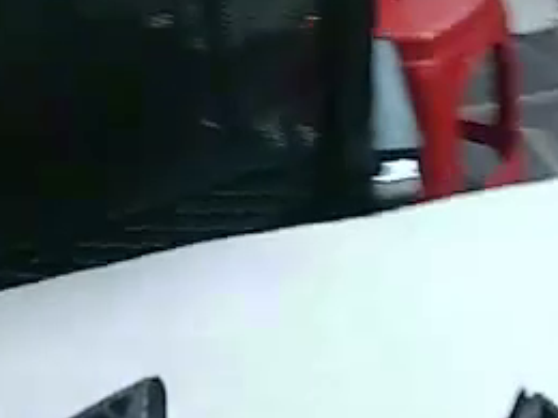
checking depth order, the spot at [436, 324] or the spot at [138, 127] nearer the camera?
the spot at [436, 324]
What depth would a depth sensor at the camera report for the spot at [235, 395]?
40.3 centimeters
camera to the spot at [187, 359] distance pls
42.6 centimeters
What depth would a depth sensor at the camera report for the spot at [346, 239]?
47.0 centimeters
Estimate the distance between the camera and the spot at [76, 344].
44.7 centimeters
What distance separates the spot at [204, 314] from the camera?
44.7 centimeters
